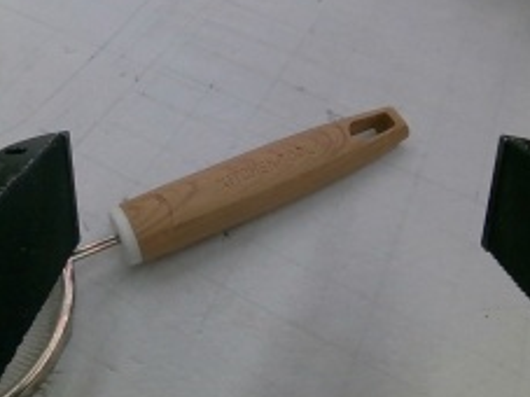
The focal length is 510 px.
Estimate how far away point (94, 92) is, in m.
0.220
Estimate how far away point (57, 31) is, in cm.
24.2
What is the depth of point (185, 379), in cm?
15.0
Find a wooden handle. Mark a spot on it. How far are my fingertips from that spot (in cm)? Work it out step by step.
Where the fingertips would meet: pixel (274, 169), depth ≈ 11.4 cm
Wooden handle: pixel (239, 187), depth ≈ 17.3 cm
Ahead = object depth - fingertip depth = 17.3 - 11.4 = 5.9 cm
Right of the fingertips ≈ -0.7 cm
Down from the fingertips ≈ 1.0 cm
Total distance = √(ahead² + right² + down²) = √(5.9² + (-0.7)² + 1.0²) = 6.0 cm
